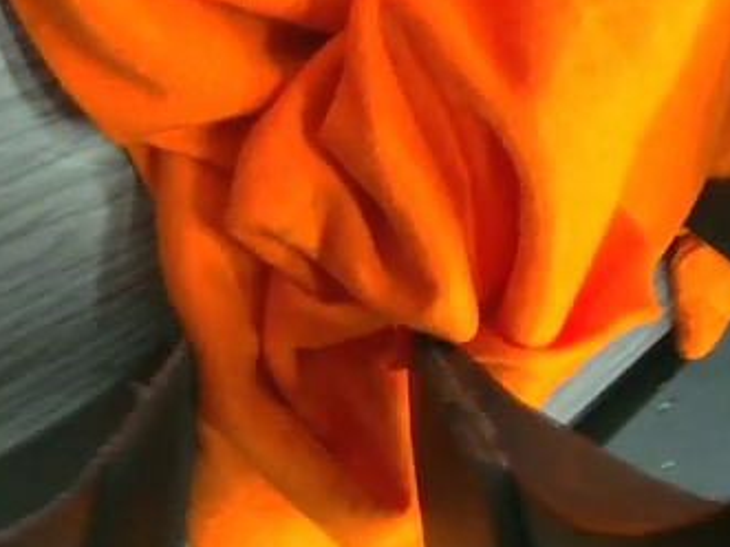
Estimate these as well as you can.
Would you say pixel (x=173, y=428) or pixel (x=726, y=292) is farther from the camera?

Pixel (x=726, y=292).

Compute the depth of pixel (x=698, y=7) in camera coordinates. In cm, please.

11.6 cm.

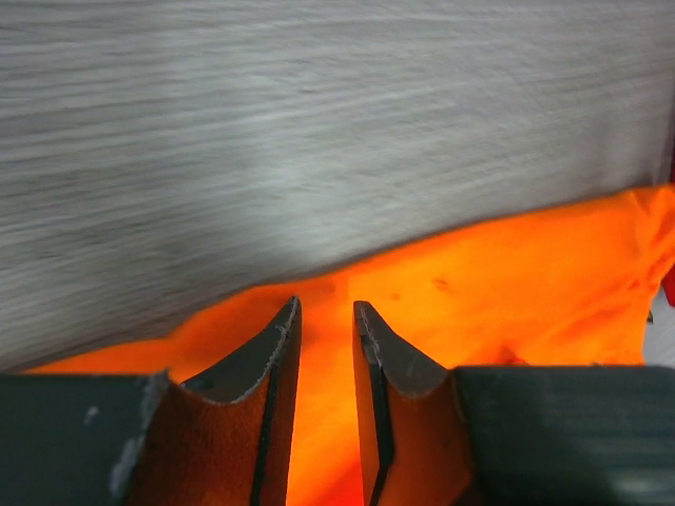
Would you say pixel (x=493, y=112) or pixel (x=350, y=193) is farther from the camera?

Pixel (x=493, y=112).

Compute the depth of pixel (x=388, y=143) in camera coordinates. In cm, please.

16.2 cm.

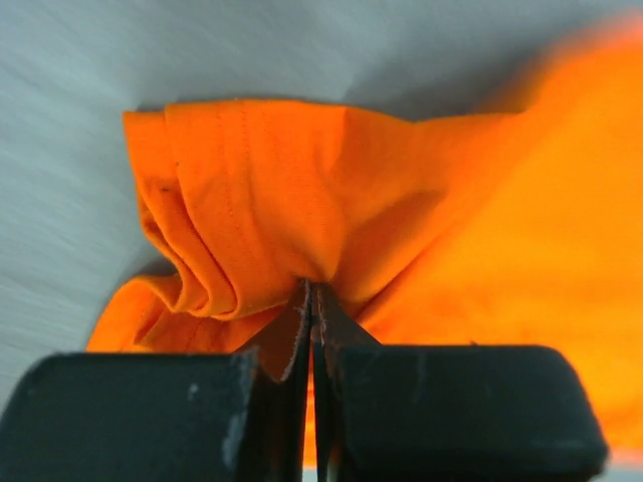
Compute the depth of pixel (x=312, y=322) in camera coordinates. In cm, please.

10.8 cm.

